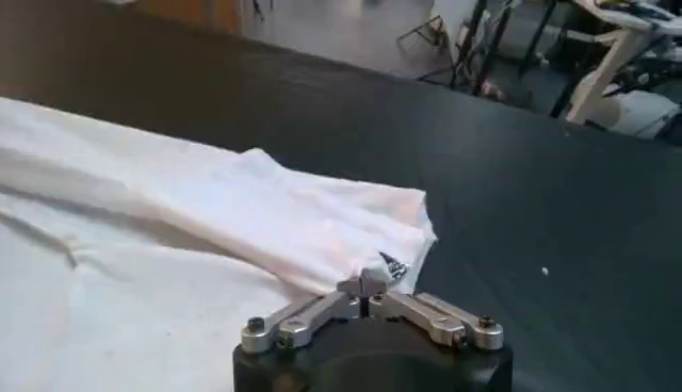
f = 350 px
Query: By how much does the camera's distance to the spot at (594,115) exceed its distance to the spot at (276,280), in millimetres?
Result: 2111 millimeters
Query: How far back from the lens is the fabric at pixel (214,235), in millimetres?
Result: 247 millimeters
Query: Out of the spot at (252,88) and the spot at (47,18), which is closer in?
Result: the spot at (252,88)
Query: Quick one: how much further out is the spot at (504,150) than the spot at (58,261), in millimetres?
Result: 196 millimeters
Query: Between the fabric at pixel (214,235) and the spot at (276,280), how far is it, in millimetres?
Result: 58 millimeters
